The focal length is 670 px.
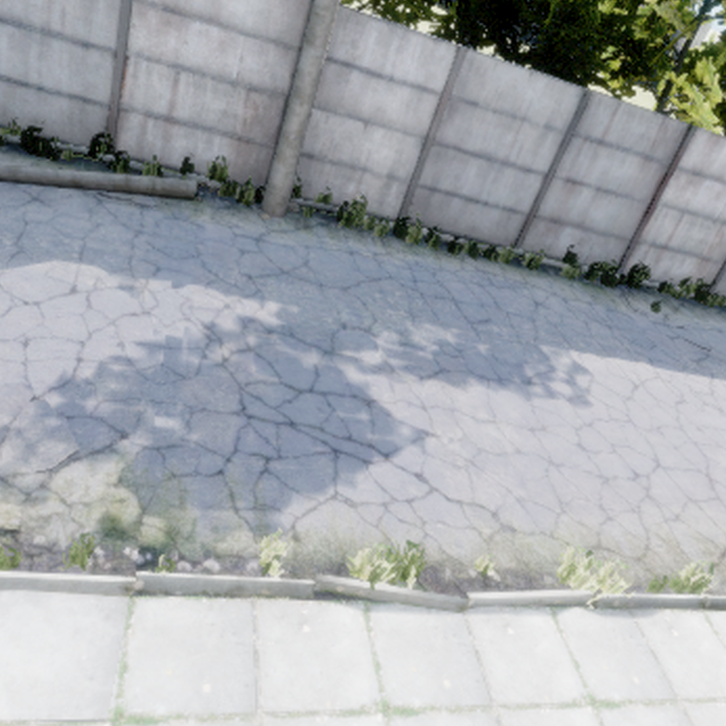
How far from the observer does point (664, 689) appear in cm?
641

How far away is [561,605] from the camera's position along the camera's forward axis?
6883 mm

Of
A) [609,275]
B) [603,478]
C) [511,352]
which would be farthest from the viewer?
[609,275]

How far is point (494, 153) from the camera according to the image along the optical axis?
1378 cm

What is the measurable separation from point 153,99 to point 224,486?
8387 mm

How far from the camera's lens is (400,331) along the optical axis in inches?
414

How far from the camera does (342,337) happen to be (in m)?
9.83

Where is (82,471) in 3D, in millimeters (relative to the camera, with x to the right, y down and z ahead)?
(-2620, 1008, 6465)

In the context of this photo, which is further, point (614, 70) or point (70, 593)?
point (614, 70)

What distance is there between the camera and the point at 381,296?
37.2 feet

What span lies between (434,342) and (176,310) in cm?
394

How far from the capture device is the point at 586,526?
8021 millimetres

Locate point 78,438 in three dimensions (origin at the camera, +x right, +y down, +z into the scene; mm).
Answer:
(-2795, 729, 6781)

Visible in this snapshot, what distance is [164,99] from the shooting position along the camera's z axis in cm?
1217

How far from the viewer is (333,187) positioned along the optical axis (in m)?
13.7

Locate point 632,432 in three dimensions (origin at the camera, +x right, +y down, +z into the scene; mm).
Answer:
(4163, 1046, 10172)

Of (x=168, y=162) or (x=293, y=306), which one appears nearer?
(x=293, y=306)

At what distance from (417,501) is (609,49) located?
1416cm

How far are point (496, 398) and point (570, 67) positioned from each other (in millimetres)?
10345

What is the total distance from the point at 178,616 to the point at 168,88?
32.0ft

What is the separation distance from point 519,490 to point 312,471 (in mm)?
2625

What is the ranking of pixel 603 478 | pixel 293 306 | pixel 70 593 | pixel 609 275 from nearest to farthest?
pixel 70 593 < pixel 603 478 < pixel 293 306 < pixel 609 275

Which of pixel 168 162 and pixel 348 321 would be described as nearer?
pixel 348 321
